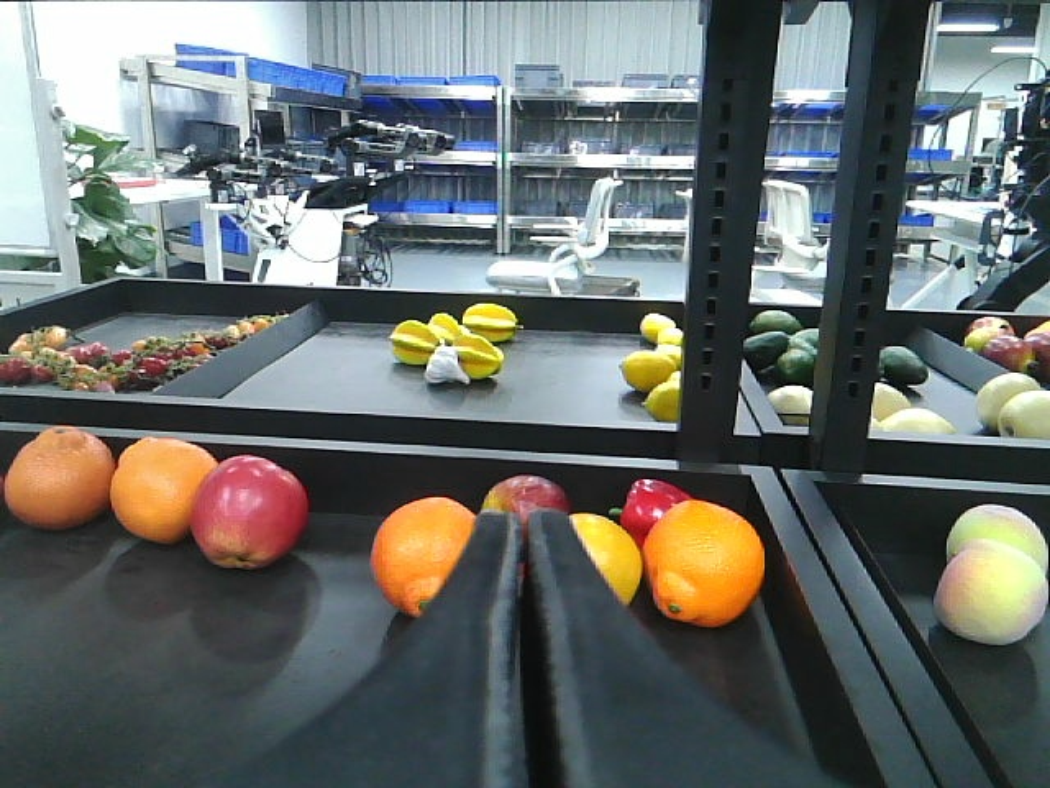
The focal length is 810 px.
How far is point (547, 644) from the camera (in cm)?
8.6
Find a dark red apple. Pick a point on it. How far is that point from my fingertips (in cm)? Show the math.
Where the fingertips would meet: at (521, 569), depth ≈ 12.0 cm
Dark red apple: at (250, 504), depth ≈ 67.5 cm
Forward = object depth - fingertip depth = 67.5 - 12.0 = 55.5 cm
Right of the fingertips ≈ -22.4 cm
Down from the fingertips ≈ 8.4 cm
Total distance = sqrt(forward^2 + right^2 + down^2) = sqrt(55.5^2 + (-22.4)^2 + 8.4^2) = 60.4 cm
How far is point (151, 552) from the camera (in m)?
0.732
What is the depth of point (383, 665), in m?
0.076
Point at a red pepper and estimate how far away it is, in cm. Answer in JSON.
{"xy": [650, 496], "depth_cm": 71.1}
